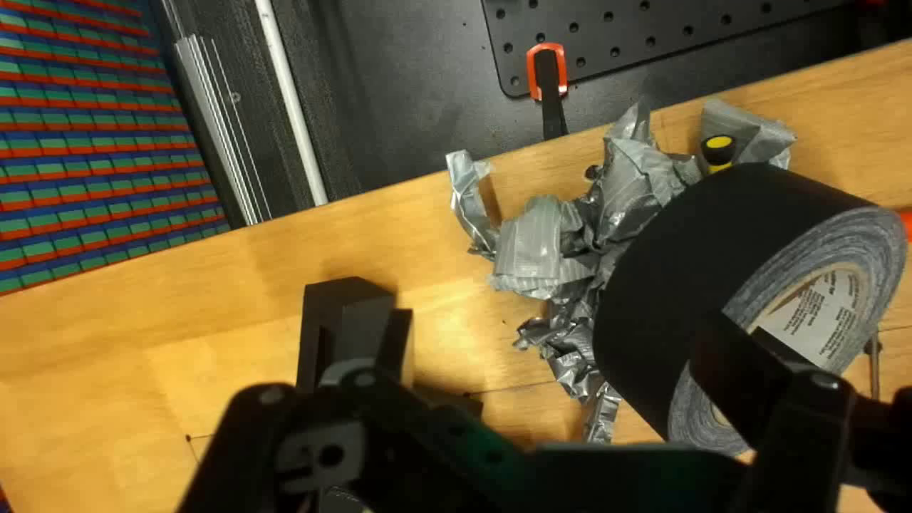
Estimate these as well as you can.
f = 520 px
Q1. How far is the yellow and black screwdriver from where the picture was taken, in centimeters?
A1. 22.7 centimetres

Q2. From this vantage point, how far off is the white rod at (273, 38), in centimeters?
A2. 94.2 centimetres

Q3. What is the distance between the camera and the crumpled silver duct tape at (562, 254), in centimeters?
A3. 25.4 centimetres

